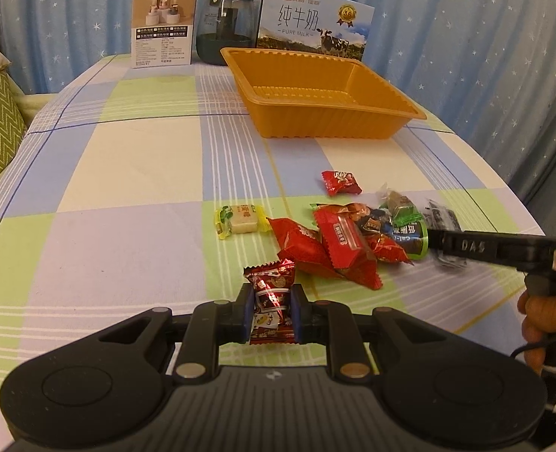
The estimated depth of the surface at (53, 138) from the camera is 0.276 m.
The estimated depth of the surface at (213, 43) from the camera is 0.487 m.
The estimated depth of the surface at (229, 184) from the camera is 0.269 m.
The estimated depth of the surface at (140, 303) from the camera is 0.170 m.
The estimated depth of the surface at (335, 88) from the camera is 0.485 m.
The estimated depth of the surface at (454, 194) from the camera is 0.338 m.
